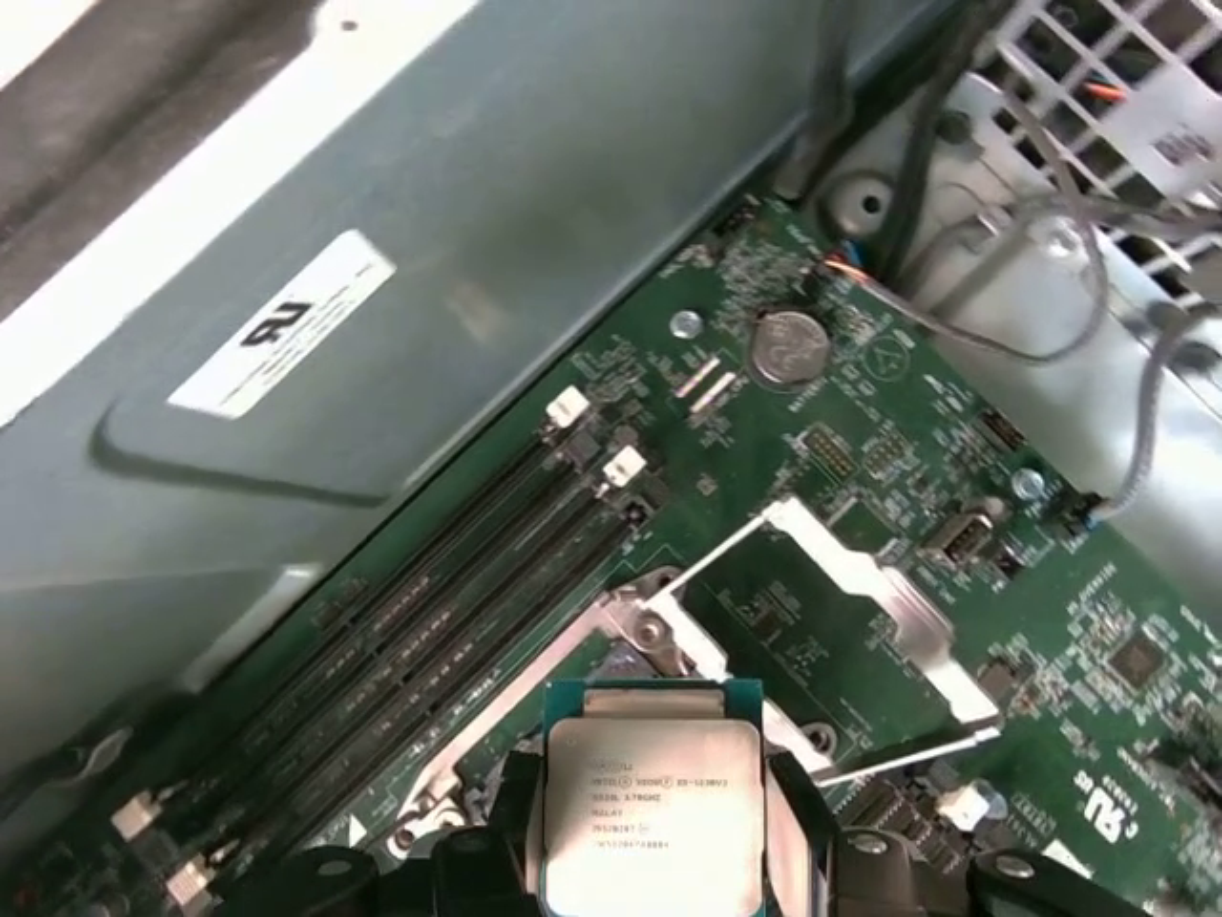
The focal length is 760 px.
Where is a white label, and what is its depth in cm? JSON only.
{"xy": [350, 268], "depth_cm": 9.6}
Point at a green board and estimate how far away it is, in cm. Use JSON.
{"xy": [884, 444], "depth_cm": 20.2}
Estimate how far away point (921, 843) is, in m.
0.19
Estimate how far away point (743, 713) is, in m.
0.15
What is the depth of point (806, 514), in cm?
14.6
